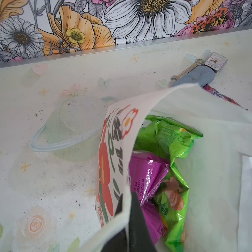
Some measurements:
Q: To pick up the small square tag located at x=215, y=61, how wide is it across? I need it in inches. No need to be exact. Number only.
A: 2
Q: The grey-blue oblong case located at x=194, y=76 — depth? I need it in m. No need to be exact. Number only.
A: 0.45
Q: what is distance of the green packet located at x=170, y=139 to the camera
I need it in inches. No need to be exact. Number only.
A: 8
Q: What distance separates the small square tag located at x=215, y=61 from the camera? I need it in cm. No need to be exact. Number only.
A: 49
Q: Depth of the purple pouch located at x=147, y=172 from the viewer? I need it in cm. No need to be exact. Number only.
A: 18
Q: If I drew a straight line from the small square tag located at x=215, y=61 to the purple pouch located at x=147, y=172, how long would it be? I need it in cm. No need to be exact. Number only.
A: 49
